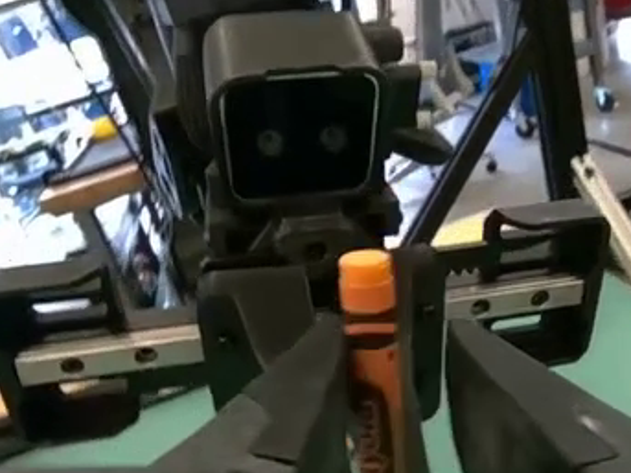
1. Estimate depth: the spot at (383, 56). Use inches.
Depth: 7.5 inches.
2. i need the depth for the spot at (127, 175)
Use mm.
That's 1716 millimeters.
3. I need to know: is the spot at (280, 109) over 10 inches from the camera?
No
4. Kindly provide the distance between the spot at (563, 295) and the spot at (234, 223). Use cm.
About 11.3 centimeters.
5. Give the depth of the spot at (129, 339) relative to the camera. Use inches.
7.3 inches.
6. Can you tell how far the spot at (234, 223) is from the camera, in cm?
That's 19.9 centimeters.
